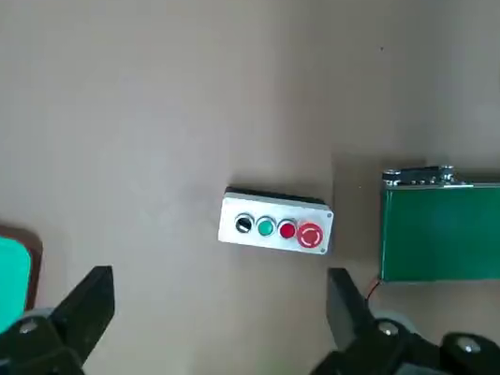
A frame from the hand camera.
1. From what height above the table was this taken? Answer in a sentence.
It's 59.9 centimetres up.
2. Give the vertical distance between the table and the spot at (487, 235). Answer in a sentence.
Its height is 6.2 centimetres.
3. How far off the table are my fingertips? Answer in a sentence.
The tips are 45.2 centimetres up.
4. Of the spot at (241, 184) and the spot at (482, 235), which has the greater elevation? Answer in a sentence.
The spot at (482, 235) is higher.
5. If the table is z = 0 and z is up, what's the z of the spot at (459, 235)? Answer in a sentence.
It's 6.3 centimetres up.
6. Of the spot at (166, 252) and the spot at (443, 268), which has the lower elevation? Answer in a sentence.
The spot at (166, 252) is lower.
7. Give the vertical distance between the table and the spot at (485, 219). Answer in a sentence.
Its height is 6.2 centimetres.
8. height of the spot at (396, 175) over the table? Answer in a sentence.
It's 6.0 centimetres up.
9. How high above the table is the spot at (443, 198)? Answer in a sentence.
Its height is 6.3 centimetres.
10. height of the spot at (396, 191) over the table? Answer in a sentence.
It's 6.3 centimetres up.
